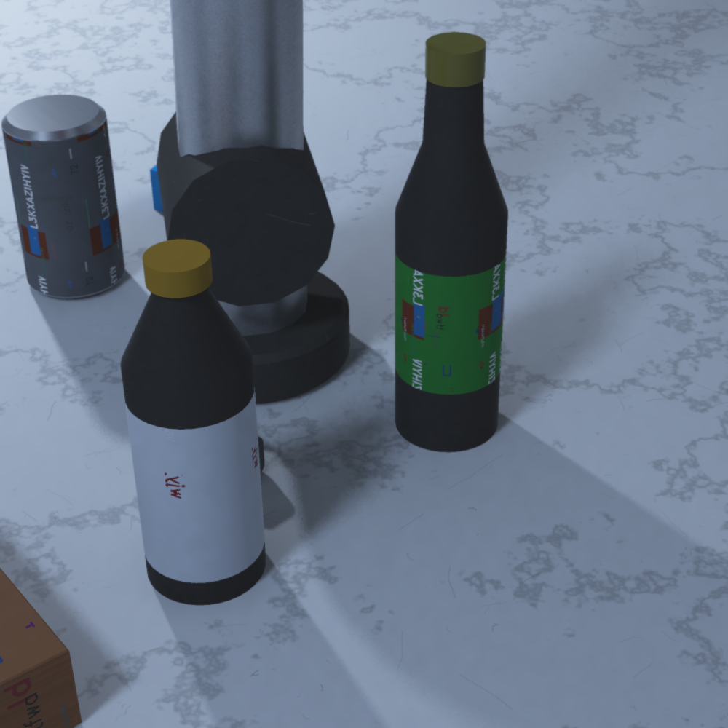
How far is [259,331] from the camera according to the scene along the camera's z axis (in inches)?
33.42

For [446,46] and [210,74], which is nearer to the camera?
[446,46]

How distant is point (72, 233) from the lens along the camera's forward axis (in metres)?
0.92

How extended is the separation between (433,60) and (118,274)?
1.120 ft

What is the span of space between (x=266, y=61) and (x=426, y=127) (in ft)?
0.33

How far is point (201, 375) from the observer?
63.8 centimetres

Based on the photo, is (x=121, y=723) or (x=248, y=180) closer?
(x=121, y=723)

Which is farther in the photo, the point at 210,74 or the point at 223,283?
the point at 223,283

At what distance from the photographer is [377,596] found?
71.2 centimetres

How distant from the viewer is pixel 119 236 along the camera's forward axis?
0.95m

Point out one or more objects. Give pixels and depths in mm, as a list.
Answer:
- can (64, 195): 906 mm

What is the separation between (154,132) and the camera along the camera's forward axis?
1.17 metres

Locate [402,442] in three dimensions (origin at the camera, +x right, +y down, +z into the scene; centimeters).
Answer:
(2.2, 4.5, 81.7)

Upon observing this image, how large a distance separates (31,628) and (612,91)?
785mm

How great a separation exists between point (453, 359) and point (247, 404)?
153 millimetres

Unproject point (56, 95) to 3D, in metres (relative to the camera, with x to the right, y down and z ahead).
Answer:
(-0.201, -0.175, 0.931)

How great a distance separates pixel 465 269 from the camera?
0.74m

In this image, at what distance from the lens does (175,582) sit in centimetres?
70.2
